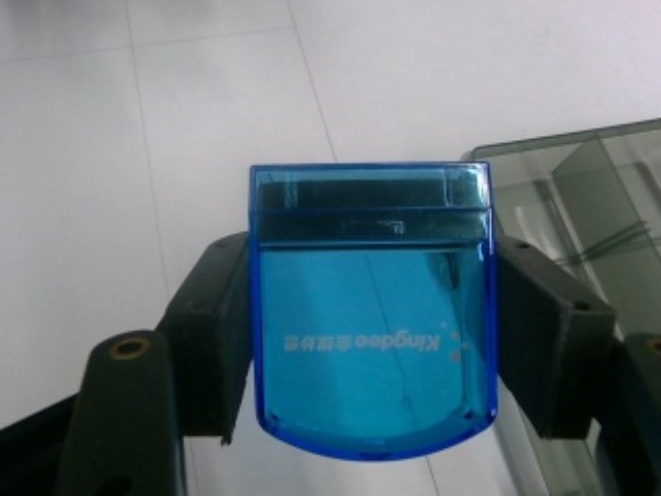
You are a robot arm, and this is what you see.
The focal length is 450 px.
distance from the small translucent blue plastic case at x=370, y=311 to the spot at x=410, y=38? Use a full sentence.
=> The real-world distance between the small translucent blue plastic case at x=370, y=311 and the spot at x=410, y=38 is approximately 23.4 cm.
From the camera's viewpoint, is the spot at x=71, y=110 closer in than the spot at x=364, y=288?
=> no
Can you tell how far the small translucent blue plastic case at x=370, y=311 is from the camera? Use a full sentence.
=> From where the picture was taken, the small translucent blue plastic case at x=370, y=311 is about 7.9 cm away.
Could you estimate how far the spot at x=308, y=100 is from the camera? Use a full sentence.
=> The range from the camera to the spot at x=308, y=100 is 24.2 cm.
